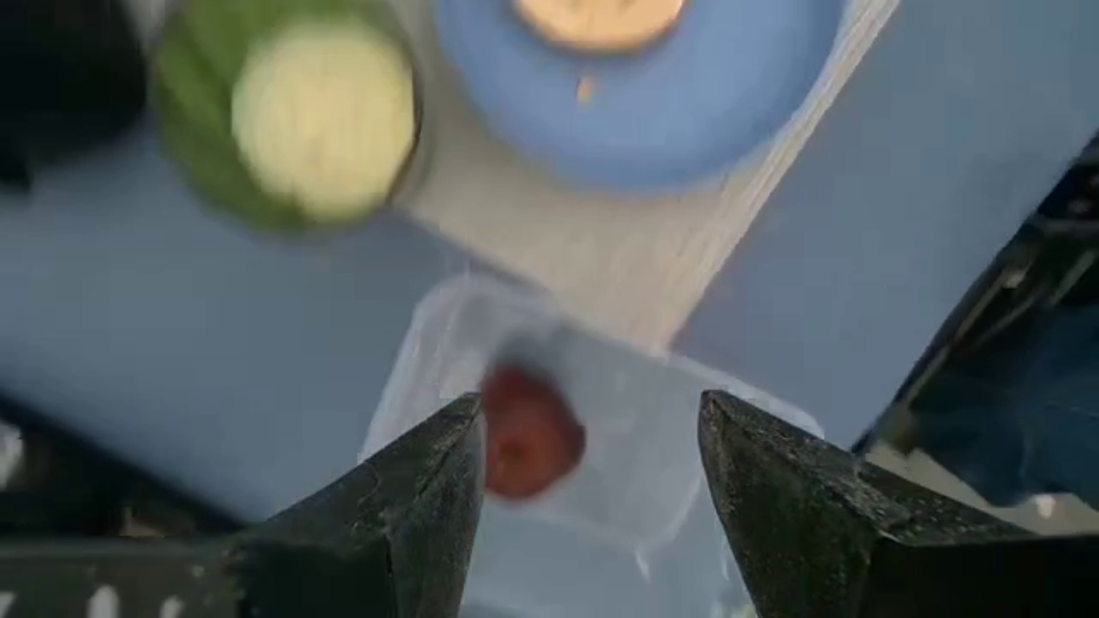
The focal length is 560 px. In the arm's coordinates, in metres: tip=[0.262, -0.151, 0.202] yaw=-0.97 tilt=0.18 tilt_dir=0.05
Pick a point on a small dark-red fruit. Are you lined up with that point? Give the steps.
Small dark-red fruit: at (526, 430)
Where the gripper would land: (536, 275)
Error right in the image ≈ -0.010 m
Error up in the image ≈ -0.066 m
Image right, in the arm's axes = (cos(yaw), sin(yaw)) = (cos(-0.97), sin(-0.97)) = (0.565, -0.825)
Image up, in the arm's axes = (-sin(yaw), cos(yaw)) = (0.825, 0.565)
Move = error right × image right + error up × image up = -0.010 × (0.565, -0.825) + (-0.066) × (0.825, 0.565) = (-0.060, -0.029) m
New position = tip + move = (0.262, -0.151) + (-0.060, -0.029) = (0.202, -0.180) m
Length of the move = √((-0.060)² + (-0.029)²) = 0.067 m
Lined up (within 0.02 m)? 0.067 ≥ 0.02, so no
